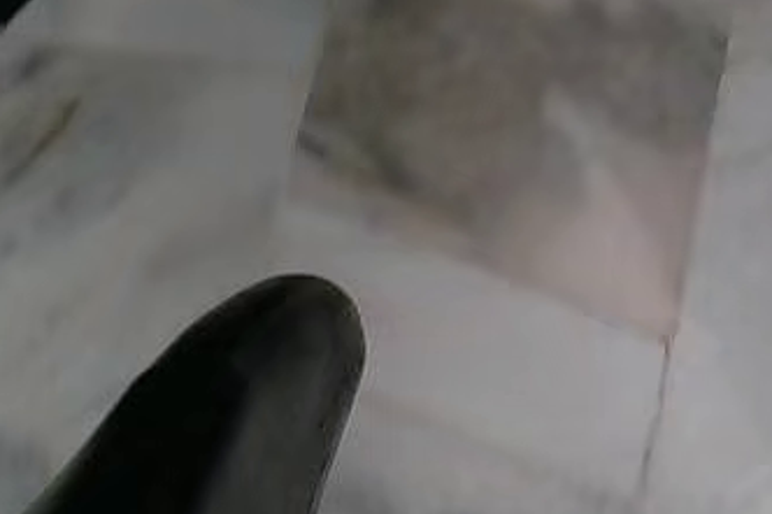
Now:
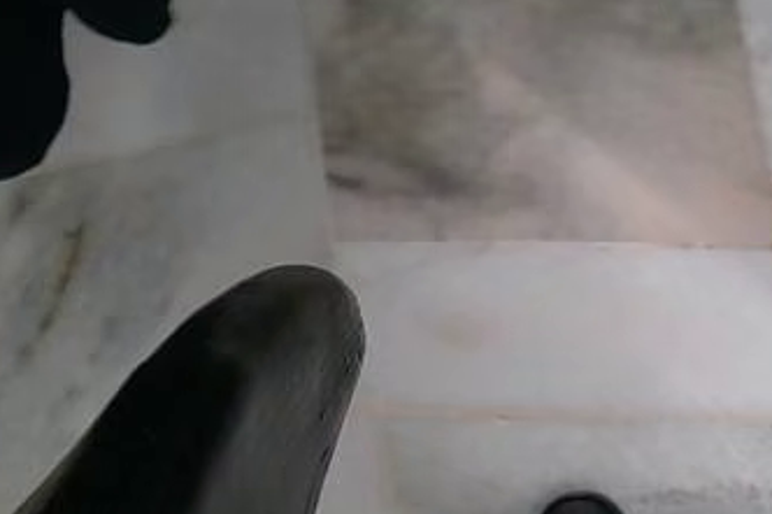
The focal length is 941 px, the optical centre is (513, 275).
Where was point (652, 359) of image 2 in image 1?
[516, 400]
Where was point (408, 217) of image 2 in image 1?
[353, 197]
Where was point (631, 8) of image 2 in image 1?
[617, 83]
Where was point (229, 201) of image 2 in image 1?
[207, 127]
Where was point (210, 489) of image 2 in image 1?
on the gripper
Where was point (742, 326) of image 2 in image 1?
[607, 401]
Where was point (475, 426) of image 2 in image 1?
hidden
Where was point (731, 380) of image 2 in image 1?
[579, 445]
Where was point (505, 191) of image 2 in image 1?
[446, 205]
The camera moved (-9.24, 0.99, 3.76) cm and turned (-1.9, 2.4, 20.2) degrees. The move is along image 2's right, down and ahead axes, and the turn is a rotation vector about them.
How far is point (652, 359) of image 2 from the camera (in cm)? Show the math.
Same point in image 1: (516, 400)
Lens distortion: small
Without the rotation = (516, 400) rotated by (1.9, -2.4, -20.2) degrees = (515, 367)
Disparity in x = 515 - 652 = -137 px
Pixels from centre = 515 - 513 = 2 px
Depth = (focal length × move right - pixels from centre × move ahead) / disparity = (941 × (-9.24) - 2 × 3.76) / (-137) = (-8694.84 - 7.52) / (-137) = -8702.36 / (-137) = 63.5 cm
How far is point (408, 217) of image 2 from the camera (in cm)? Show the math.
Same point in image 1: (353, 197)
Lens distortion: small
Without the rotation = (353, 197) rotated by (1.9, -2.4, -20.2) degrees = (290, 233)
Disparity in x = 290 - 408 = -118 px
Pixels from centre = 290 - 513 = -223 px
Depth = (focal length × move right - pixels from centre × move ahead) / disparity = (941 × (-9.24) - (-223) × 3.76) / (-118) = (-8694.84 - (-838.48)) / (-118) = -7856.36 / (-118) = 66.6 cm
